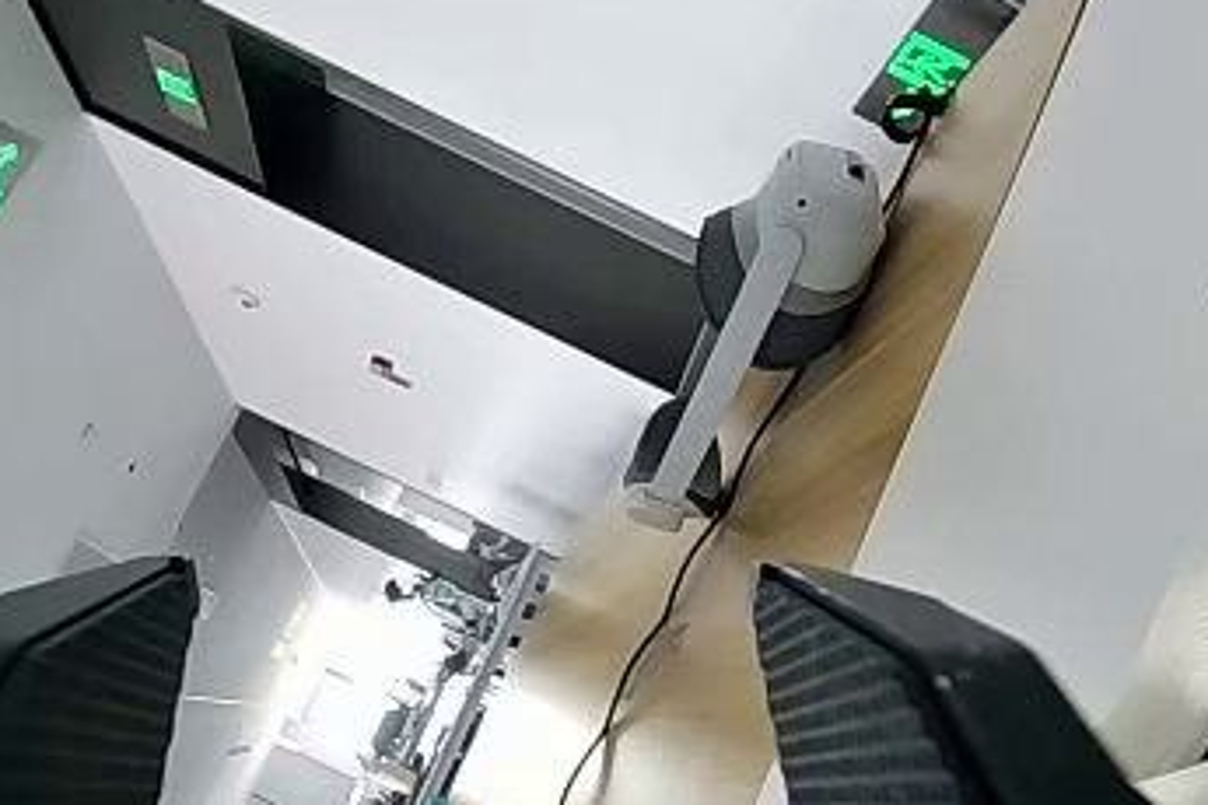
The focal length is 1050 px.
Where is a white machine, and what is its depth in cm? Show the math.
Location: (786, 260)
Edges: (691, 517), (824, 144)
Span in pixels = √((824 − 691)² + (517 − 144)²) = 396 px
Actual span ≈ 25.9 cm
Distance = focal length × actual span ÷ span in pixels = 1050 × 25.9 ÷ 396 = 68.7 cm
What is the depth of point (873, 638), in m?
0.075
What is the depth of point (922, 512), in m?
0.418
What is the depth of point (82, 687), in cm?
8.0
